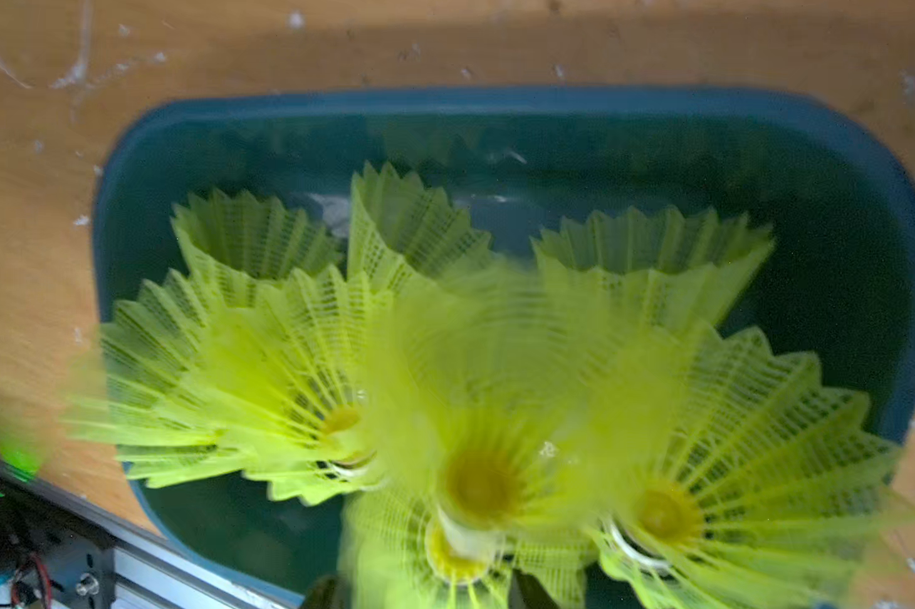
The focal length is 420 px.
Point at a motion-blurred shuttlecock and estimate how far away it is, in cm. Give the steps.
Location: (747, 491)
Endpoints: (638, 596), (818, 361)
Apparent size = √((818 - 638)² + (596 - 361)²) = 296 px
True size ≈ 7.2 cm
Depth = focal length · true size / apparent size = 420 · 7.2 / 296 = 10.2 cm
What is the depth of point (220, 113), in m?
0.13
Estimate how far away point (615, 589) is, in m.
0.16
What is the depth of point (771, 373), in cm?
10.2
